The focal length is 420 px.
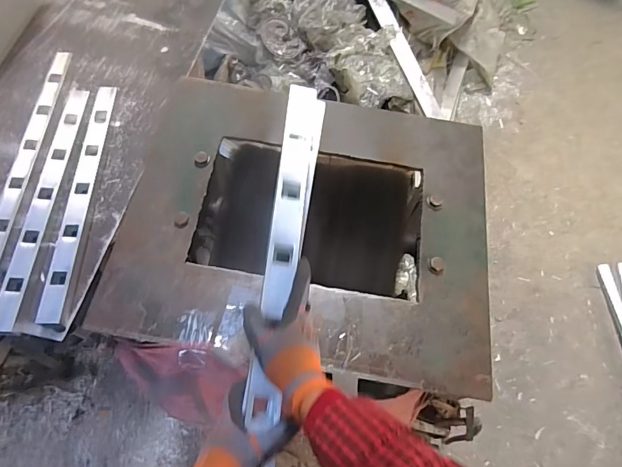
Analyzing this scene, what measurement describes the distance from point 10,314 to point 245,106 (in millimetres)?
547

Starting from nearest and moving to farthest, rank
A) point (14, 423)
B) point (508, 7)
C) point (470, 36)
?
point (14, 423) → point (470, 36) → point (508, 7)

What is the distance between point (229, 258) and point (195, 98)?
306mm

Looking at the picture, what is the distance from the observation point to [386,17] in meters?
1.57

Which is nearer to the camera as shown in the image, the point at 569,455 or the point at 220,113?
the point at 220,113

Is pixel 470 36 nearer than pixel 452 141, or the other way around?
pixel 452 141

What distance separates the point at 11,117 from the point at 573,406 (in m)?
1.69

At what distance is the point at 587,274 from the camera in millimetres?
1463

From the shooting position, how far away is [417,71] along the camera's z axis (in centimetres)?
149.7

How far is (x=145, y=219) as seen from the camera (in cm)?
66.5

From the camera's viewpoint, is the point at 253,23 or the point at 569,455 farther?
the point at 253,23

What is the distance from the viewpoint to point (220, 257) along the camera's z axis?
2.185 ft

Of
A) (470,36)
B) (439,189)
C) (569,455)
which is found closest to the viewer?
(439,189)

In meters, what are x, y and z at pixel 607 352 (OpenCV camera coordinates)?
(0.948, 0.380, 1.364)

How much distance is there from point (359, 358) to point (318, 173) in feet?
0.95

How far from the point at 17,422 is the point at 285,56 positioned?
1368 mm

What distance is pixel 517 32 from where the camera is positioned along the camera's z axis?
1.92 meters

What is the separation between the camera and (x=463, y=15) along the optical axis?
1.63m

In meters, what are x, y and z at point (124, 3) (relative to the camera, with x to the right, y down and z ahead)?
(-0.488, -0.601, 1.092)

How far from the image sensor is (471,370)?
0.60 m

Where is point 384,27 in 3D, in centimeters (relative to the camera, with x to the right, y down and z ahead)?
(26.6, -74.5, 153.0)

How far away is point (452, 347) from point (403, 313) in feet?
0.27

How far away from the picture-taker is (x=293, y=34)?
144.4 centimetres
